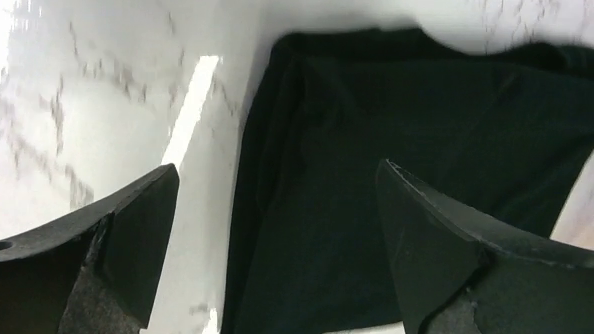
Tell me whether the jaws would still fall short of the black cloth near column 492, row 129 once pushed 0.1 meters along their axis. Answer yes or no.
No

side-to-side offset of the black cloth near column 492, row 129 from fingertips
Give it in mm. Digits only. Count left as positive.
-140

